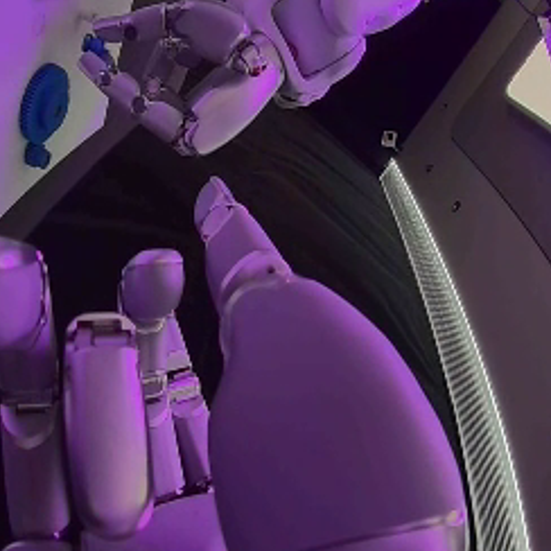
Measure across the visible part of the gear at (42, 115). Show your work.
Actual size ~ 6.0 cm
Opposite edges: (38, 144), (50, 63)
Size in pixels = sqrt((50 - 38)**2 + (144 - 63)**2) = 82 px
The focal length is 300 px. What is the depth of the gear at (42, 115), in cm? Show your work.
Distance = focal length * actual size / size in pixels = 300 * 6.0 / 82 = 22.0 cm
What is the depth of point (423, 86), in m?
2.61
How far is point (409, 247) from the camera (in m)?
2.42
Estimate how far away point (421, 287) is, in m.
2.15
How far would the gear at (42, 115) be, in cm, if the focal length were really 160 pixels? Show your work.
Distance = focal length * actual size / size in pixels = 160 * 6.0 / 82 = 11.7 cm
